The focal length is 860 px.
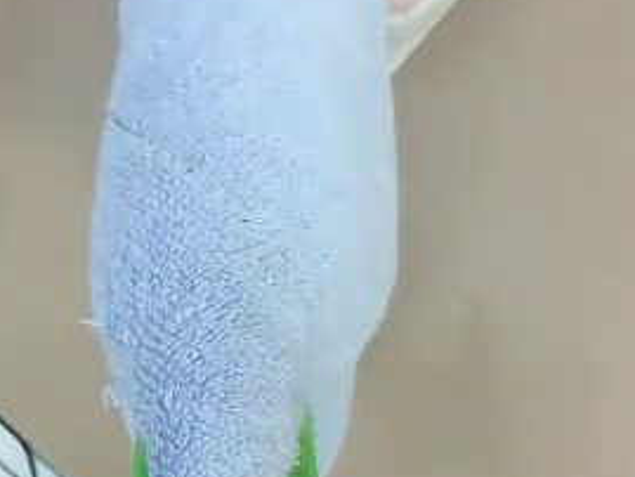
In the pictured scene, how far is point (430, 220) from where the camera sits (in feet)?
1.818

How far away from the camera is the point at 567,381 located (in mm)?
562

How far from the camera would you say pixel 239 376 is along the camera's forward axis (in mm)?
129

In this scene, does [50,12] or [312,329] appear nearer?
[312,329]

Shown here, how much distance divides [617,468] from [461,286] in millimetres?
175

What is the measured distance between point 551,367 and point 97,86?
355 mm

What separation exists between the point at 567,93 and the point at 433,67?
3.67 inches

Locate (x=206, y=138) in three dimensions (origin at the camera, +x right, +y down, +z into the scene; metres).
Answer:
(-0.019, -0.017, 0.144)

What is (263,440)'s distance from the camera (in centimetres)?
12.6

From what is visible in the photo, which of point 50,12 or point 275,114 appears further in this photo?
point 50,12

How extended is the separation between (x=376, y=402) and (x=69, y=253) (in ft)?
0.739

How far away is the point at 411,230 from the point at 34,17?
11.35 inches

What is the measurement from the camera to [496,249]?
556 mm

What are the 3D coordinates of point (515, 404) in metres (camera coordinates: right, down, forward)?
(0.135, 0.111, 0.562)

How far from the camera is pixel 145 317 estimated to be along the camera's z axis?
13.3cm

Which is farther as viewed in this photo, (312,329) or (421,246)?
(421,246)

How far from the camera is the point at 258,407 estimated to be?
12.8cm

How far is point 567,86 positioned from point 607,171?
62mm

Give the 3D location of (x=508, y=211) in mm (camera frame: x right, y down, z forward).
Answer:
(126, -18, 555)

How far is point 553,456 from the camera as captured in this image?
1.852 feet

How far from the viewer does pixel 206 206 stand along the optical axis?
0.459ft
